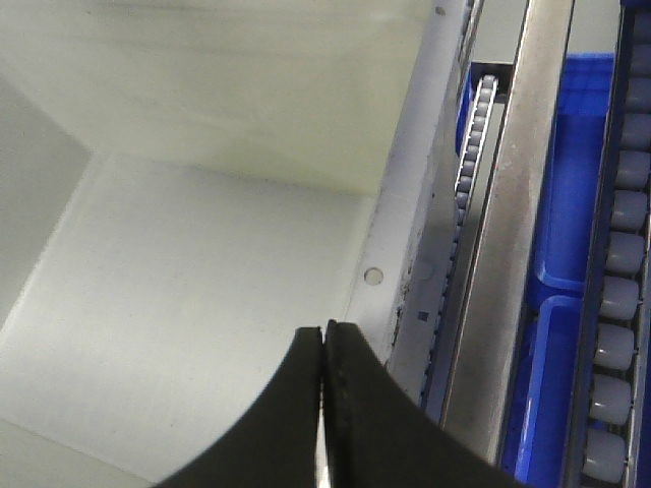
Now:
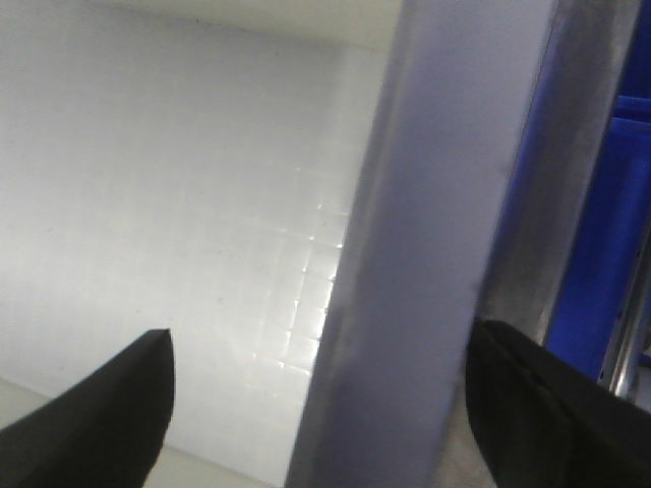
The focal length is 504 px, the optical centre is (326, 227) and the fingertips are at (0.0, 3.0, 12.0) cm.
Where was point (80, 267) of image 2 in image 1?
[151, 345]
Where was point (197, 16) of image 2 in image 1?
[267, 177]
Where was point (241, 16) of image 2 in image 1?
[297, 176]
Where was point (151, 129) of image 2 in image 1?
[223, 246]
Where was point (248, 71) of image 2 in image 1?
[296, 211]
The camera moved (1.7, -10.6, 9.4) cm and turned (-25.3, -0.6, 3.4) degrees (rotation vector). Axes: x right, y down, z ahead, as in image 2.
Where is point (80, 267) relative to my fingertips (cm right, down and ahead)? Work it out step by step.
Match in image 1: (151, 345)
Lens distortion: small
Without the rotation = (151, 345) rotated by (25.3, 0.6, -3.4) degrees = (159, 129)
Parallax in y = 129 - 267 = -138 px
Pixels from centre = 129 - 227 = -98 px
Depth = (focal length × move down - pixels from centre × move ahead) / parallax = (504 × (-10.6) - (-98) × 9.4) / (-138) = (-5342.4 - (-921.2)) / (-138) = -4421.2 / (-138) = 32.0 cm
Right of the camera ≈ -15.4 cm
Down from the camera ≈ 2.6 cm
Offset = (right, down, depth) - fingertips = (-15.4, 2.6, 32.0) - (0.0, 3.0, 12.0) = (-15.4, -0.4, 20.0) cm
Between the fingers? no
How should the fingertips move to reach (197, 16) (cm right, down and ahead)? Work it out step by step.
Match in image 1: (267, 177)
Lens distortion: small
Without the rotation = (267, 177) rotated by (25.3, 0.6, -3.4) degrees = (253, -71)
Parallax in y = -71 - 16 = -87 px
Pixels from centre = -71 - 227 = -298 px
Depth = (focal length × move down - pixels from centre × move ahead) / parallax = (504 × (-10.6) - (-298) × 9.4) / (-87) = (-5342.4 - (-2801.2)) / (-87) = -2541.2 / (-87) = 29.2 cm
Right of the camera = (x - centre x) × depth / focal length = (197 - 326) × 29.2 / 504 = -7.5 cm
Down from the camera = (y - centre y) × depth / focal length = (16 - 227) × 29.2 / 504 = -12.2 cm
Offset = (right, down, depth) - fingertips = (-7.5, -12.2, 29.2) - (0.0, 3.0, 12.0) = (-7.5, -15.2, 17.2) cm
Between the fingers? no
